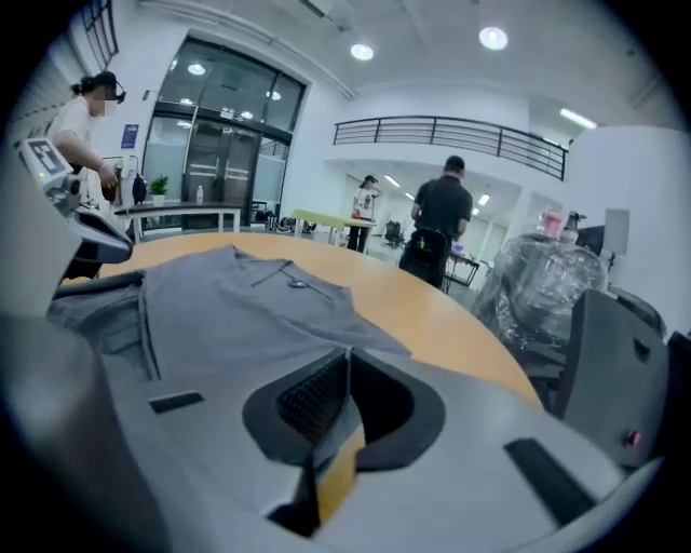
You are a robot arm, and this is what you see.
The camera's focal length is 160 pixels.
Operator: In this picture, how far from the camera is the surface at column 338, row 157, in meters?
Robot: ~4.4 m
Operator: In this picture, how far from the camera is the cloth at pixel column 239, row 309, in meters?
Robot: ~0.2 m
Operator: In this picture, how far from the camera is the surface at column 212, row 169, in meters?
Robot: ~2.7 m
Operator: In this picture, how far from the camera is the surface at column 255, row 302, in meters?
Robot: ~0.2 m
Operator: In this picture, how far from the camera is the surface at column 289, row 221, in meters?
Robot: ~4.4 m
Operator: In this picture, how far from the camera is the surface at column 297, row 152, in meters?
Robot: ~3.9 m
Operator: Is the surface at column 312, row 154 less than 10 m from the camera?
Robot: yes
